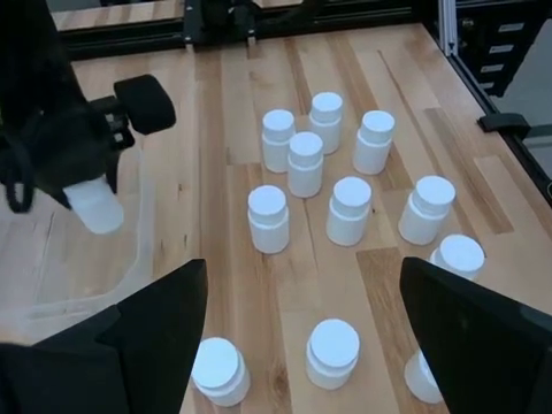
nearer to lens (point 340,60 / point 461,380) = Point 461,380
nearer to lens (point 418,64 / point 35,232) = Point 35,232
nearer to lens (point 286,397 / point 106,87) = Point 286,397
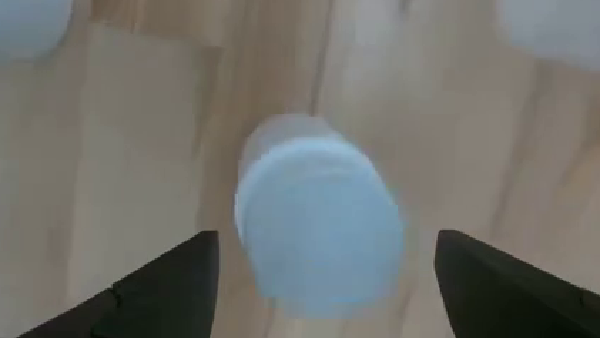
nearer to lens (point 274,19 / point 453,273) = Point 453,273
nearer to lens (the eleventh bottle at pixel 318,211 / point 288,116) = The eleventh bottle at pixel 318,211
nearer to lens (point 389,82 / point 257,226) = Point 257,226
